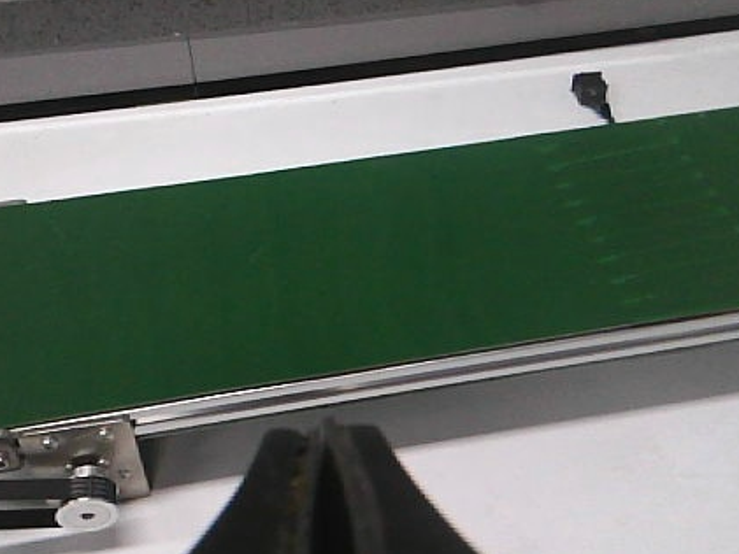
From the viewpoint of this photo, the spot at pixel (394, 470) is 103mm away.
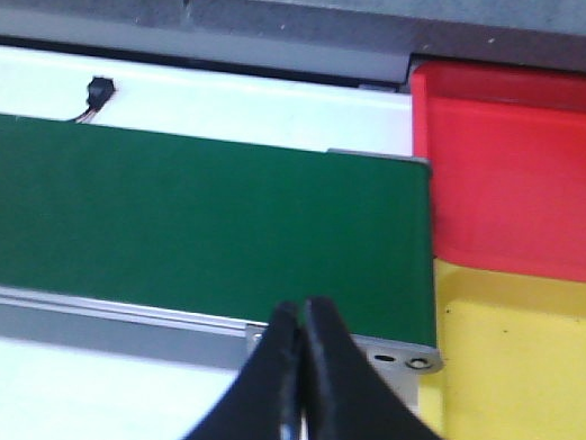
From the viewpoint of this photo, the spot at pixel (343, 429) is 71mm away.
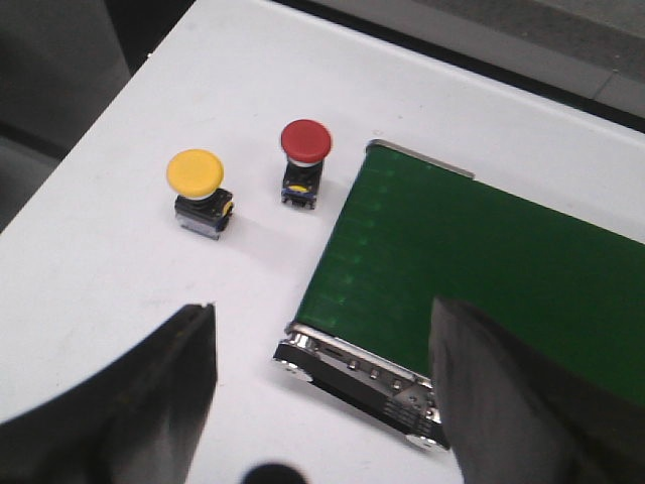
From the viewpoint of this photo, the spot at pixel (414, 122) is 471mm away.
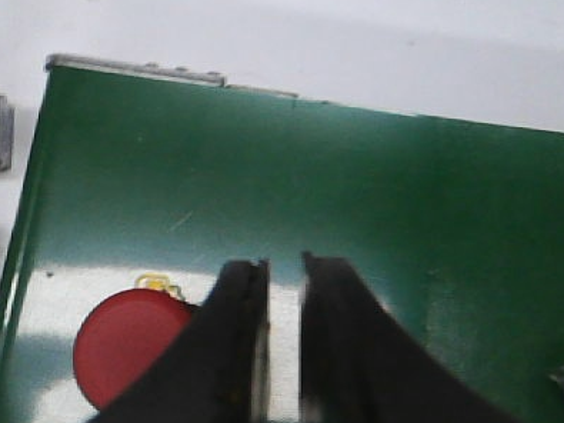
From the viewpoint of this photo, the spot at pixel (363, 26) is 387mm away.
